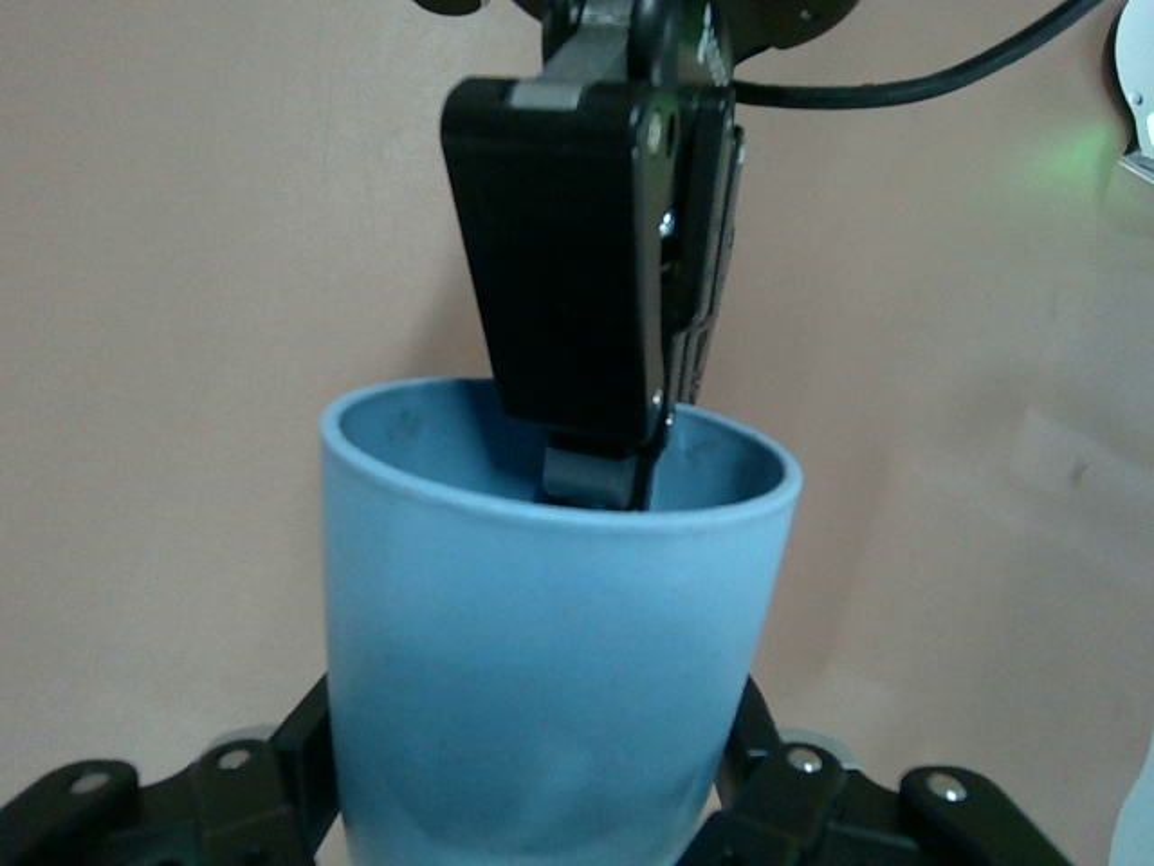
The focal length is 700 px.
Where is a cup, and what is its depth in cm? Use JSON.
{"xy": [538, 663], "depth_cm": 10.8}
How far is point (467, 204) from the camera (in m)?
0.132
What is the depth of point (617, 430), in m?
0.157
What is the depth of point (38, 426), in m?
0.398
